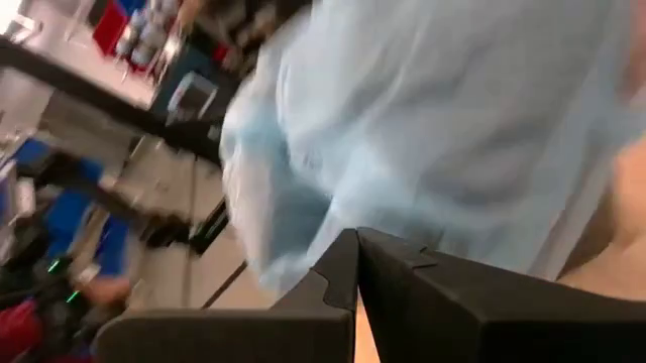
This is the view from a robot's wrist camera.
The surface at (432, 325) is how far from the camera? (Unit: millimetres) 54 mm.
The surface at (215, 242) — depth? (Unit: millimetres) 2752 mm.
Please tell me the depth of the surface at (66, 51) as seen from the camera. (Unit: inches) 155.4 in.
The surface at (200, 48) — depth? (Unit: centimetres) 232.7 cm.
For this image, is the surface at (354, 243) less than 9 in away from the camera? Yep.
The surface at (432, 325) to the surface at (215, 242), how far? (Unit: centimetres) 289.4 cm.
